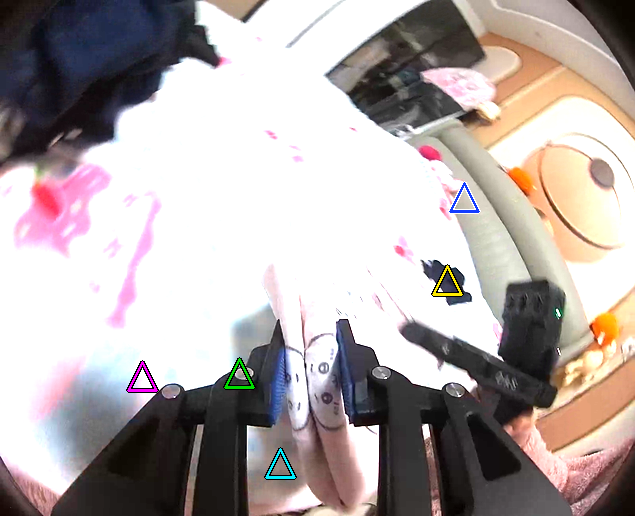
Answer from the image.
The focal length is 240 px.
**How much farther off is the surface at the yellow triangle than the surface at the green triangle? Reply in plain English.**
Something like 0.526 m.

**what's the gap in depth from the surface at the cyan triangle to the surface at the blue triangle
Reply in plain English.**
It's 0.917 m deeper.

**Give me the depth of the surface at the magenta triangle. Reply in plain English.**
Somewhere near 0.089 m.

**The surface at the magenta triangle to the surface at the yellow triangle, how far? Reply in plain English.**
That's roughly 0.688 m.

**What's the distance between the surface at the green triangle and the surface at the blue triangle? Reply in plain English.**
Estimated: 1.315 m.

